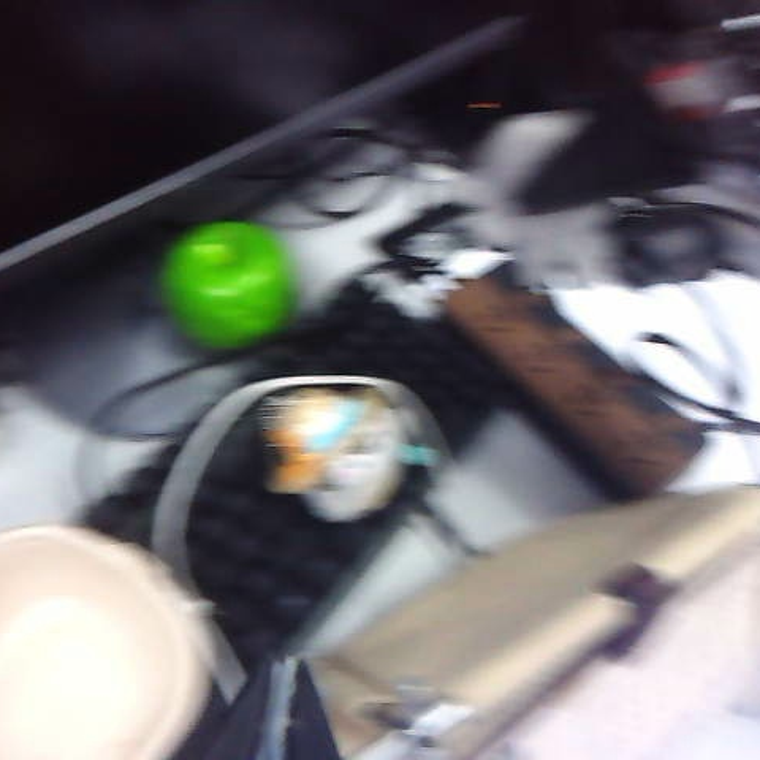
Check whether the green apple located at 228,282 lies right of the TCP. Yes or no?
No

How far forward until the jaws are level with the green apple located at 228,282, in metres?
0.342 metres

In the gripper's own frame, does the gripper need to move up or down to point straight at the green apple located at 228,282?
Down

